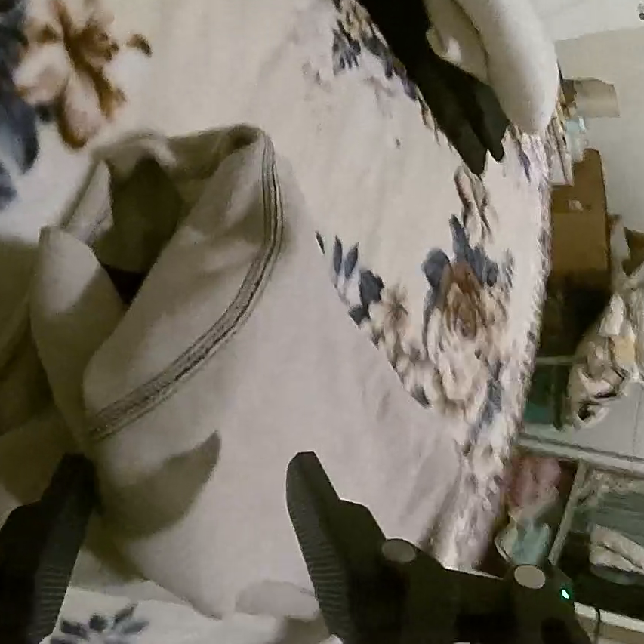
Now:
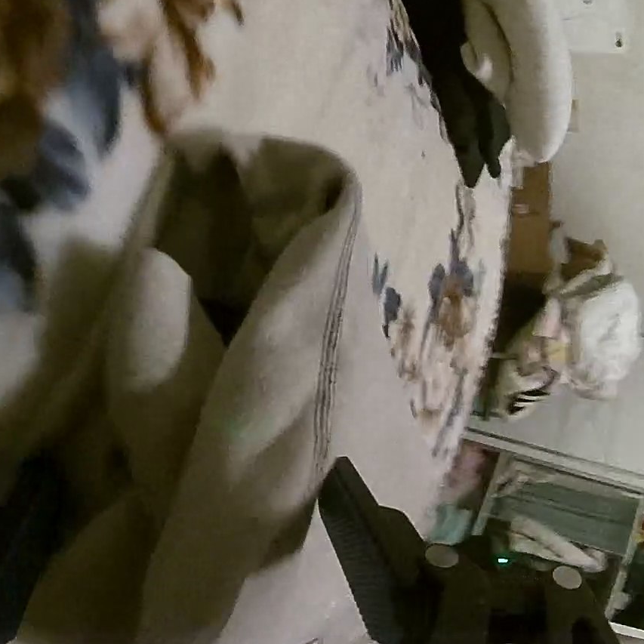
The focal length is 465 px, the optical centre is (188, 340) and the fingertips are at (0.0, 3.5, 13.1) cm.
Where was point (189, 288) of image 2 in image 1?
[90, 257]
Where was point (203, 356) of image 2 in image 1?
[105, 314]
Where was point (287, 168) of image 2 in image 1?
[195, 152]
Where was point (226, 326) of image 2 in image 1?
[128, 288]
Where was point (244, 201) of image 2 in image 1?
[177, 193]
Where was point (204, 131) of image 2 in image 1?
[117, 143]
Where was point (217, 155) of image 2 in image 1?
[141, 159]
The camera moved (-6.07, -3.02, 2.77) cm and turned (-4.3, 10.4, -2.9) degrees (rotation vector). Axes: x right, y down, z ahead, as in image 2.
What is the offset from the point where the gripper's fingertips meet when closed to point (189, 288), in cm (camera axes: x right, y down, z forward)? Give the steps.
In image 1: (90, 257)
Lens distortion: small
Corrected for the turn = (90, 257) rotated by (4.3, -10.4, 2.9) degrees = (0, 207)
Parallax in x = 0 - 189 = -189 px
Pixels from centre = 0 - 188 = -188 px
Depth = (focal length * move right - pixels from centre * move ahead) / parallax = (465 * (-6.07) - (-188) * 2.77) / (-189) = (-2822.55 - (-520.76)) / (-189) = -2301.79 / (-189) = 12.2 cm
Right of the camera = (x - centre x) * depth / focal length = (189 - 188) * 12.2 / 465 = 0.0 cm
Down from the camera = (y - centre y) * depth / focal length = (288 - 340) * 12.2 / 465 = -1.4 cm
Offset = (right, down, depth) - fingertips = (0.0, -1.4, 12.2) - (0.0, 3.5, 13.1) = (0.0, -4.9, -0.9) cm
Between the fingers? no
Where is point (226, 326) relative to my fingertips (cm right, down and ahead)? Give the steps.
In image 1: (128, 288)
Lens distortion: small
Corrected for the turn = (128, 288) rotated by (4.3, -10.4, 2.9) degrees = (42, 244)
Parallax in x = 42 - 226 = -184 px
Pixels from centre = 42 - 188 = -146 px
Depth = (focal length * move right - pixels from centre * move ahead) / parallax = (465 * (-6.07) - (-146) * 2.77) / (-184) = (-2822.55 - (-404.42)) / (-184) = -2418.13 / (-184) = 13.1 cm
Right of the camera = (x - centre x) * depth / focal length = (226 - 188) * 13.1 / 465 = 1.1 cm
Down from the camera = (y - centre y) * depth / focal length = (326 - 340) * 13.1 / 465 = -0.4 cm
Offset = (right, down, depth) - fingertips = (1.1, -0.4, 13.1) - (0.0, 3.5, 13.1) = (1.1, -3.9, 0.0) cm
Between the fingers? no
